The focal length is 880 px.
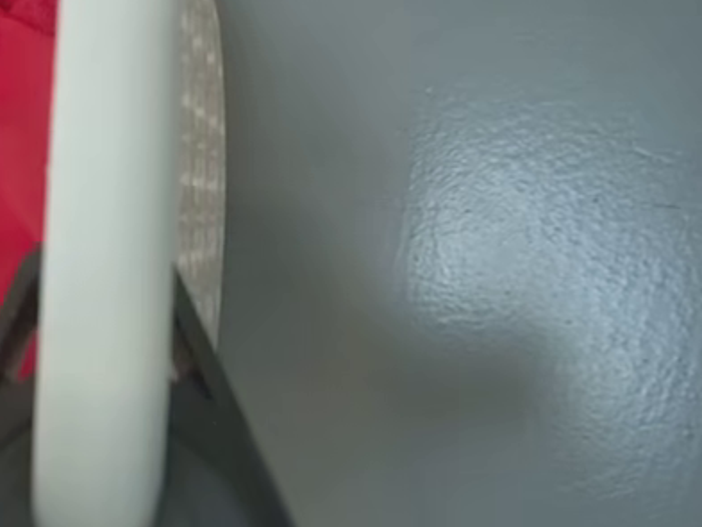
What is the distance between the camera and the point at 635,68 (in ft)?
0.717

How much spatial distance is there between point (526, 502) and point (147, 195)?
17.5cm

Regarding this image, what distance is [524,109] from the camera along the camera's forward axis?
219mm

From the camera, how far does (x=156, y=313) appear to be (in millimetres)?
71

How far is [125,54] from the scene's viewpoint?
69 millimetres

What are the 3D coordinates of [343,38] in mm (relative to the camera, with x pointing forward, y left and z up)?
(218, 1, 54)

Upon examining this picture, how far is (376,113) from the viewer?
218mm

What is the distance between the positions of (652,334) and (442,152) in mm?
59

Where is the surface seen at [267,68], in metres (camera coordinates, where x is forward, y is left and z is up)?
(0.218, 0.020, 0.048)

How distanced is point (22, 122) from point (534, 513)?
146 millimetres

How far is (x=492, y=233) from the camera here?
8.71 inches

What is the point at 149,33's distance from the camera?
2.80 inches

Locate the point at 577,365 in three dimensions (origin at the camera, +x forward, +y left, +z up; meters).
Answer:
(0.224, -0.048, -0.022)

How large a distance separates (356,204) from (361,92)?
0.088 ft

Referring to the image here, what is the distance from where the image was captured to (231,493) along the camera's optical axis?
6.8cm

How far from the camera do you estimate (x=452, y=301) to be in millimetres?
222

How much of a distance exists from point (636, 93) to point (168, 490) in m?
0.176

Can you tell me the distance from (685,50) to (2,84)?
0.148m
